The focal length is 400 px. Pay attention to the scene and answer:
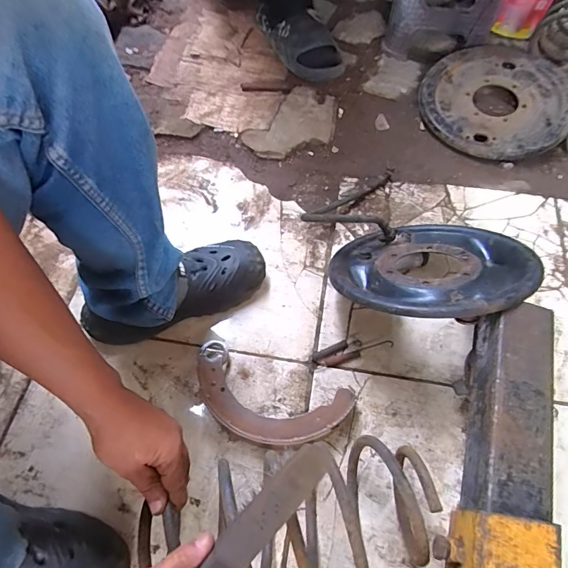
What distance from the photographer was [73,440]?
53.1 cm

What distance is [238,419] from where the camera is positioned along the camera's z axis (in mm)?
516

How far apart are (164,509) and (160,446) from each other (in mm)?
66

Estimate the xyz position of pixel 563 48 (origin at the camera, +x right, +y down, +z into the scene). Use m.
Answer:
(0.649, -0.545, 0.965)

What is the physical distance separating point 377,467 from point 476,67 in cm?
83.8

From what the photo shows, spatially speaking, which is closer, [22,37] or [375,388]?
[22,37]

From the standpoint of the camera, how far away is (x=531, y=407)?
15.42 inches

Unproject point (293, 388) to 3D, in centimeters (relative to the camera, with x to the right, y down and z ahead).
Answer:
(1.4, 15.3, 57.1)

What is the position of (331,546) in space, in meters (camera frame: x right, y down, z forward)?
(0.057, 0.320, 0.466)

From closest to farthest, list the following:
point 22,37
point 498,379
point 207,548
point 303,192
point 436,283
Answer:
point 22,37 → point 207,548 → point 498,379 → point 436,283 → point 303,192

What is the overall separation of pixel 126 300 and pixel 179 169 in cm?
39.3

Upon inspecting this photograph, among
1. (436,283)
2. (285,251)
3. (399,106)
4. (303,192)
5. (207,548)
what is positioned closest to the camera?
(207,548)

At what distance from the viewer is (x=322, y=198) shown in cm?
76.6

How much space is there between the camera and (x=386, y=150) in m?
0.820

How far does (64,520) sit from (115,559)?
7.9cm

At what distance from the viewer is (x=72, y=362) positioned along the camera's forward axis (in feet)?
1.063

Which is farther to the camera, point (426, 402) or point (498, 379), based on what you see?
point (426, 402)

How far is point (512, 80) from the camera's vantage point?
865 millimetres

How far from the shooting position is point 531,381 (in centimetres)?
40.4

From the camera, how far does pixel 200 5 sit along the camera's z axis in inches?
40.76

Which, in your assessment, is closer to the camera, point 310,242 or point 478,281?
point 478,281

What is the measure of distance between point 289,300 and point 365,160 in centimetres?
34.9

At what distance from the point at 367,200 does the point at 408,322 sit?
10.19 inches
